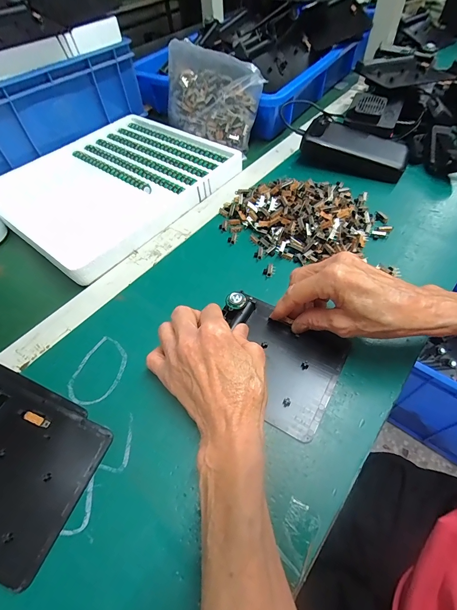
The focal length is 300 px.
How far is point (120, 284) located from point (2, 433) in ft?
0.599

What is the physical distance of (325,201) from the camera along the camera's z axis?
1.216ft

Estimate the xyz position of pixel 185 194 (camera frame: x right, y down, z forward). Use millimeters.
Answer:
(-63, -163, 443)

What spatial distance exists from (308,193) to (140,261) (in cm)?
23.0

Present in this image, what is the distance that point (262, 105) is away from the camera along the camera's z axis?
0.497m

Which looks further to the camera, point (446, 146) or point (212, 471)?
point (446, 146)

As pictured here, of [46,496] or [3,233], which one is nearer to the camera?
[46,496]

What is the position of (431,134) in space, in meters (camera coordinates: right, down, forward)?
(0.298, -0.250, 0.439)

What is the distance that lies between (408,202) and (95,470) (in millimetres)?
481

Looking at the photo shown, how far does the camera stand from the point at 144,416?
26.7 centimetres

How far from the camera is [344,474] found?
0.231 m

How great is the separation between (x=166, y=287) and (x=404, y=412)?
0.868m

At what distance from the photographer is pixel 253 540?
0.176 meters

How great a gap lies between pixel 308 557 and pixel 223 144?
21.63 inches

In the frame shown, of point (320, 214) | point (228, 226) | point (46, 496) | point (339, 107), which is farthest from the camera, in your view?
point (339, 107)

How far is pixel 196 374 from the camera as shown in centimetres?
22.8

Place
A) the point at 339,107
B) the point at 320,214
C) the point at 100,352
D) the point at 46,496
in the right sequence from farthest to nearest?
the point at 339,107 > the point at 320,214 > the point at 100,352 > the point at 46,496

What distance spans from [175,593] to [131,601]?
30 mm

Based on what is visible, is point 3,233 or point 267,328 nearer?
point 267,328

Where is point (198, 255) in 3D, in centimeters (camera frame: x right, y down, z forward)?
(-3.9, -6.4, 38.4)

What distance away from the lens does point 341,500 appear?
0.223 meters

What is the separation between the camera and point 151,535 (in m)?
0.217

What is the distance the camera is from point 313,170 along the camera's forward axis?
0.477 m
